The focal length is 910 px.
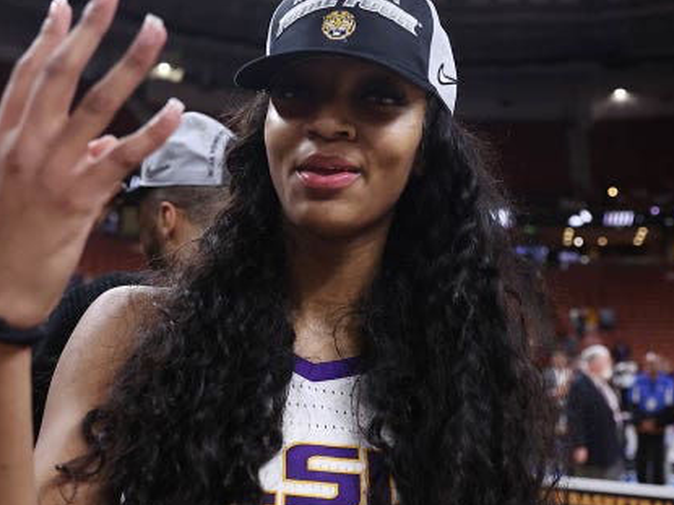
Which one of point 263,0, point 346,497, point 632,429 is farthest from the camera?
point 263,0

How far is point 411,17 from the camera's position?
1.23m

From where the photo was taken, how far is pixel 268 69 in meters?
1.23

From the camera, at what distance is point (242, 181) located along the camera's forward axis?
1508mm

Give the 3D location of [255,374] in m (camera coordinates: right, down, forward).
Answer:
(-0.11, 0.17, 1.25)

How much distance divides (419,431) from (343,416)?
0.11 meters

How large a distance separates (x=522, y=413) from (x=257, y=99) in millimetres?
655

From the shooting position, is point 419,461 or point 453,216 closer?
point 419,461

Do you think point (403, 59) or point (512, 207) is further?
point (512, 207)

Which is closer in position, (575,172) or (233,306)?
(233,306)

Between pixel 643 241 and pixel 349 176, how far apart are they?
28.3 m

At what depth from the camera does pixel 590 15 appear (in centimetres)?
2102

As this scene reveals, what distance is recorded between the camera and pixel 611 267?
25114 mm

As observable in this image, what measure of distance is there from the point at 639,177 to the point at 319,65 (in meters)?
24.2

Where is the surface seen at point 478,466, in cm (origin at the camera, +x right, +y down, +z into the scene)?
(20, 30, 128)

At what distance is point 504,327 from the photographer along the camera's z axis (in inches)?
56.9

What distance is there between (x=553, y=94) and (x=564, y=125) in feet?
3.84

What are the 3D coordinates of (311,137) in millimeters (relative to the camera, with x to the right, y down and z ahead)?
(-35, -154, 1214)

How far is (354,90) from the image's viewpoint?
47.8 inches

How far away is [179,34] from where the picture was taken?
68.5 ft

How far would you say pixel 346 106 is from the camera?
1.22 metres

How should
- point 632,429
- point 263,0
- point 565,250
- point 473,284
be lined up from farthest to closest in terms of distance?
point 565,250
point 263,0
point 632,429
point 473,284

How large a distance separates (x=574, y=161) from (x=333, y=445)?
77.4 feet
